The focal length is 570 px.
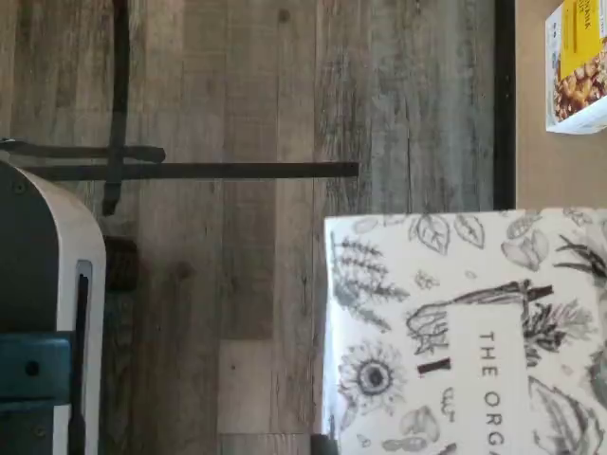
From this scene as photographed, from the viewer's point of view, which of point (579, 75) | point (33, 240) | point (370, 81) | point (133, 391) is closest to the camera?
point (33, 240)

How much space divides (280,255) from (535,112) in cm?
33.6

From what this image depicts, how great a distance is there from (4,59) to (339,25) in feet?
1.367

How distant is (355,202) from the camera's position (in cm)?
70.6

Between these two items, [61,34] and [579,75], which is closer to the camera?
[579,75]

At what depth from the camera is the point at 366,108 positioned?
71.8 cm

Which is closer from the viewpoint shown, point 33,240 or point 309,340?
point 33,240

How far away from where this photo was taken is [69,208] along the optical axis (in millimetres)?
412

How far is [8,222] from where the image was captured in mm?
373

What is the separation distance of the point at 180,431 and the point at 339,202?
1.083 ft

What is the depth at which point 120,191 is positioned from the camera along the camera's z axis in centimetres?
69.9

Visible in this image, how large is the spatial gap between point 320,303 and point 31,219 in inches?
15.10

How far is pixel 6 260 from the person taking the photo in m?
0.370

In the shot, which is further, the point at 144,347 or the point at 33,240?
the point at 144,347

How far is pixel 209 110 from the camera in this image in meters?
0.712

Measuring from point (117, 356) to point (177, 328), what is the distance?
0.253ft

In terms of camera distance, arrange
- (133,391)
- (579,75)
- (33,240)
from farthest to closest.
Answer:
1. (133,391)
2. (579,75)
3. (33,240)

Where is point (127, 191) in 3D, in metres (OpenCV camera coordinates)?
(-0.224, -0.057, 0.699)

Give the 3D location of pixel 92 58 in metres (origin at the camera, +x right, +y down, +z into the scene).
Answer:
(-0.271, -0.222, 0.713)

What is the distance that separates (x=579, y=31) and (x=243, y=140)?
1.266ft

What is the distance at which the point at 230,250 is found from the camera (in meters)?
0.696

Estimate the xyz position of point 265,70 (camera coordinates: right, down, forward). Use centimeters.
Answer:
(-5.8, -21.0, 71.9)

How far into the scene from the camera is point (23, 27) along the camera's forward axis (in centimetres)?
71.3
